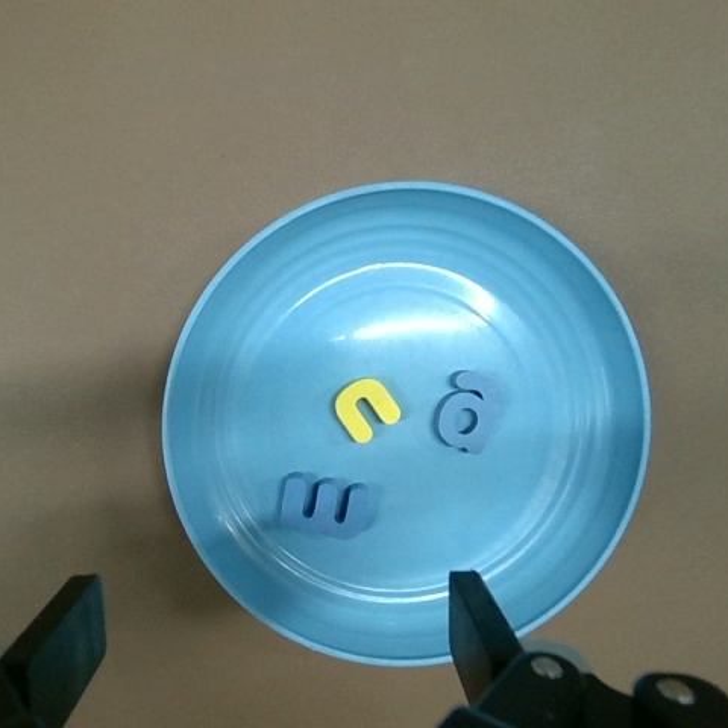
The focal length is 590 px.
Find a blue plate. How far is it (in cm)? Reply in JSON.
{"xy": [422, 319], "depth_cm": 25.2}
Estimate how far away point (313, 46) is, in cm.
25.0
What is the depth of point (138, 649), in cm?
26.3
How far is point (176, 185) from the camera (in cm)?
25.2
